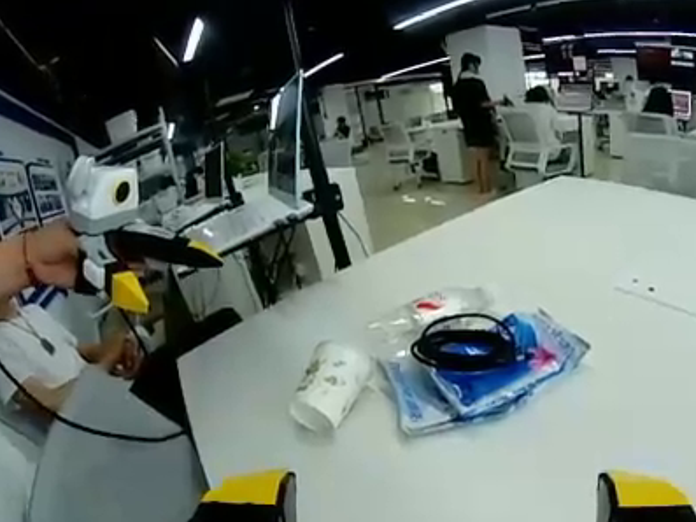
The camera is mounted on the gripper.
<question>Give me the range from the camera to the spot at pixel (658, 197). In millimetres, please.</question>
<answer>723 millimetres or so.</answer>
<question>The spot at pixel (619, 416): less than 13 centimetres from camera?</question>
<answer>nope</answer>
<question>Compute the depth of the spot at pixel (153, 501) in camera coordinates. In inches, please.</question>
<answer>I'd say 11.9 inches.</answer>
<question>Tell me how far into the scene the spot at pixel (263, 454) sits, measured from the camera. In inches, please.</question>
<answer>Depth: 13.9 inches.</answer>
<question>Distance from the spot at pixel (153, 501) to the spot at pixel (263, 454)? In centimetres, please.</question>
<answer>15.0 centimetres</answer>
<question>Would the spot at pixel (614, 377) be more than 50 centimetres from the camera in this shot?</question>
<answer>nope</answer>
